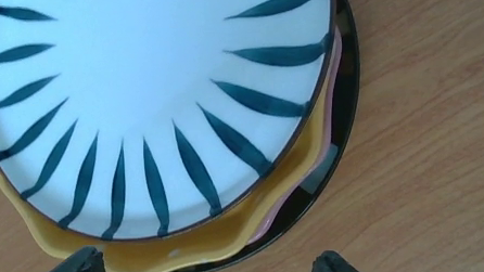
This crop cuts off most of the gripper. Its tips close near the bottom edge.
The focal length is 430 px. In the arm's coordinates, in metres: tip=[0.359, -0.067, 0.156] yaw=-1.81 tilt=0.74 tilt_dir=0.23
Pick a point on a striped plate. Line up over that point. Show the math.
Striped plate: at (154, 36)
Spot straight below the gripper: (315, 221)
Offset right in the picture ≈ -0.064 m
Offset up in the picture ≈ 0.093 m
Picture right, in the arm's axes = (cos(yaw), sin(yaw)) = (cos(-1.81), sin(-1.81)) = (-0.237, -0.972)
Picture up, in the arm's axes = (-sin(yaw), cos(yaw)) = (0.972, -0.237)
Move = offset right × picture right + offset up × picture up = -0.064 × (-0.237, -0.972) + 0.093 × (0.972, -0.237) = (0.106, 0.040) m
New position = tip + move = (0.359, -0.067) + (0.106, 0.040) = (0.465, -0.027) m
Distance to move = √(0.106² + 0.040²) = 0.113 m
Lined up before the move (within 0.02 m)? 0.113 ≥ 0.02, so no
